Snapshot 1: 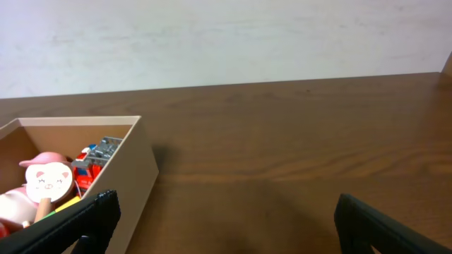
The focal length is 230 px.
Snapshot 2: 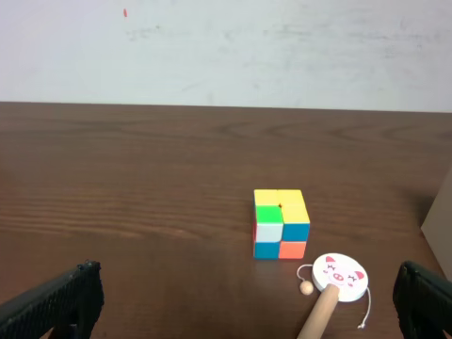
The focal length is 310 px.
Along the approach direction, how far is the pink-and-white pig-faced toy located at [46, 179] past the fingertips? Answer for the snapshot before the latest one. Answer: 6.3 in
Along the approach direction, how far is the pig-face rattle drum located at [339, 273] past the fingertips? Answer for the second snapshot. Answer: 5.5 in
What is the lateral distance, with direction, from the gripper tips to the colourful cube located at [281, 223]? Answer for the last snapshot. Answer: right: 1.3 in
